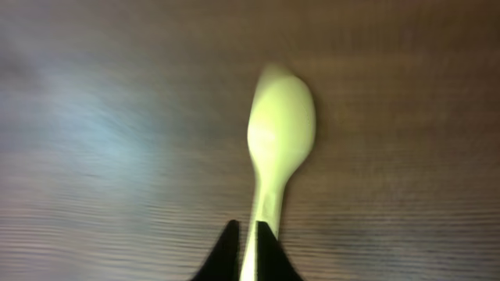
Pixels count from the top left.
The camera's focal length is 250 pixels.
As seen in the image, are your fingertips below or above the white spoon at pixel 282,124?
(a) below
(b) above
a

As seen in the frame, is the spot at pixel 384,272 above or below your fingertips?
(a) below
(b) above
a

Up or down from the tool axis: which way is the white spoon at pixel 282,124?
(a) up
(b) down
a

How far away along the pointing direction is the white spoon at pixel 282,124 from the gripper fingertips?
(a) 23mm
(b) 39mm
b

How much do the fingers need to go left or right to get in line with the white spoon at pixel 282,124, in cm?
right 1.6cm

